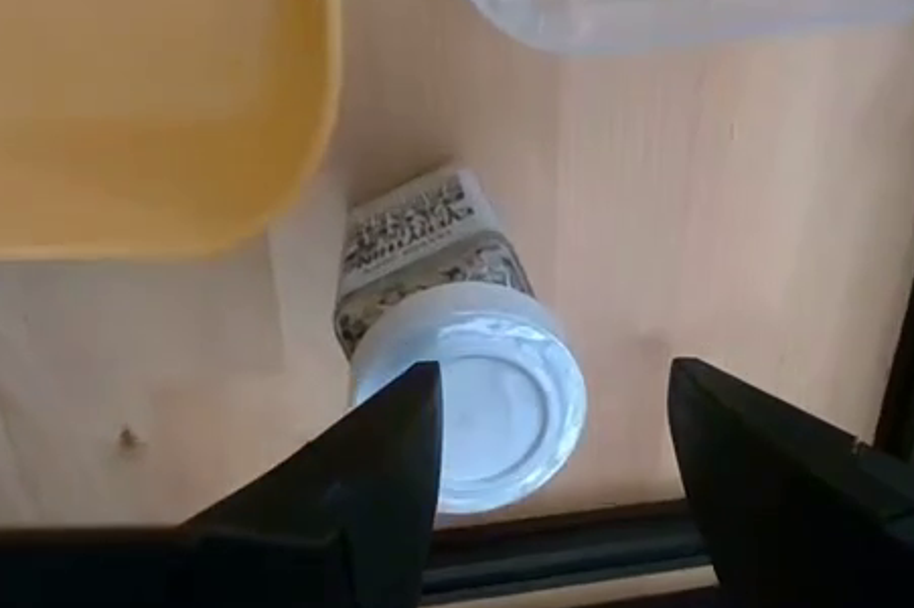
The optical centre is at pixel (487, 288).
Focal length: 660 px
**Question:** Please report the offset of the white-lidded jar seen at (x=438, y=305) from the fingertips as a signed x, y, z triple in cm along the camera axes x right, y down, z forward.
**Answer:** [-2.0, -1.5, 2.4]

